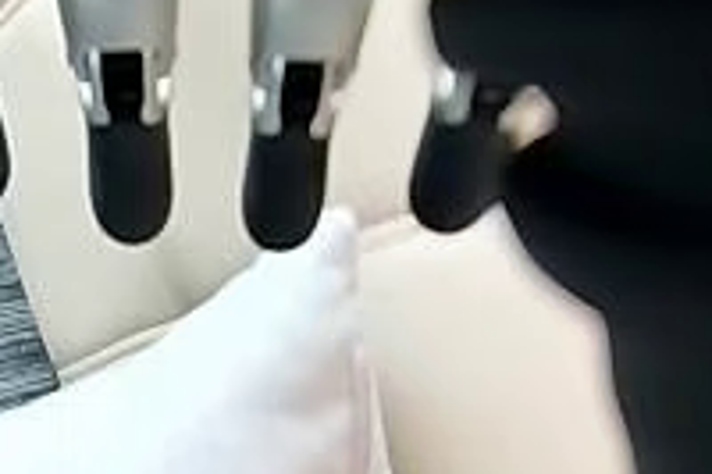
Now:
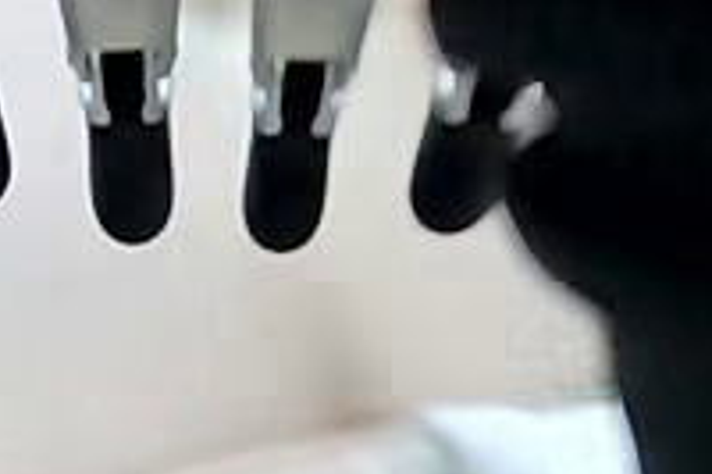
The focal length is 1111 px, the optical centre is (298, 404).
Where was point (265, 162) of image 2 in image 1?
on the gripper
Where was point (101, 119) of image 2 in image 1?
on the gripper
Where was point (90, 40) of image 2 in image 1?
on the gripper
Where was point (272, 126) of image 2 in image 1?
on the gripper
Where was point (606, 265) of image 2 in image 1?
on the gripper
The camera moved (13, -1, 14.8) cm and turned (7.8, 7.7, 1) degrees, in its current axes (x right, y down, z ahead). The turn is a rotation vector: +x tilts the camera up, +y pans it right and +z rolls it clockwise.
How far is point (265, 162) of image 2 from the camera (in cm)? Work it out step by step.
Same point in image 1: it moves with the camera, so can't triangulate
Estimated depth ~ 19.5 cm
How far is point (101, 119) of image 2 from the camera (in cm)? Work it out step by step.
Same point in image 1: it moves with the camera, so can't triangulate
Estimated depth ~ 19.2 cm
